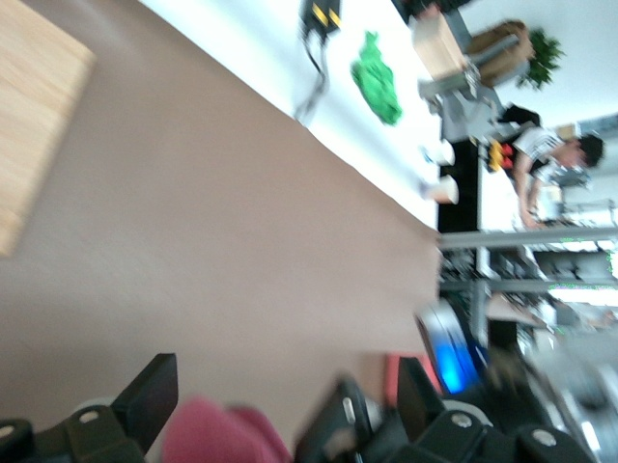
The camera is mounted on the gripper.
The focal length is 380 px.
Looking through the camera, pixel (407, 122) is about 45 inches away.
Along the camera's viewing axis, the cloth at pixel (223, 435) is 8 inches out.
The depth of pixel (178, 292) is 19 inches.
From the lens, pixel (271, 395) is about 24 inches away.
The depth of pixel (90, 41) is 17 inches.
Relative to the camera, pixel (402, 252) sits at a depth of 41 inches.
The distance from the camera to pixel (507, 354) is 9 inches.
